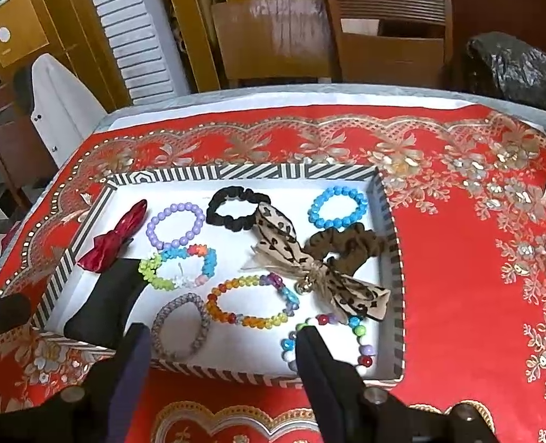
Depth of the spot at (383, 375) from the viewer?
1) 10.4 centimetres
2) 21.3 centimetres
2

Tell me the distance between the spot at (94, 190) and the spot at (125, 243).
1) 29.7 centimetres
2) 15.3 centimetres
2

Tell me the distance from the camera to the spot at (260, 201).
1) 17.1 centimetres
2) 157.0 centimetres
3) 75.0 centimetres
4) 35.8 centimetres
4

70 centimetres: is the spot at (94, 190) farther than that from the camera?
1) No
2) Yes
1

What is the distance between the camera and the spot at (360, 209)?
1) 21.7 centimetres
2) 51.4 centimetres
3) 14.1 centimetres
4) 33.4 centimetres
4

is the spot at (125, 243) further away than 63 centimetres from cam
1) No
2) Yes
1

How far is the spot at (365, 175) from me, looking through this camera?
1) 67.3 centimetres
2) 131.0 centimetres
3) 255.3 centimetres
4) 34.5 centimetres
4

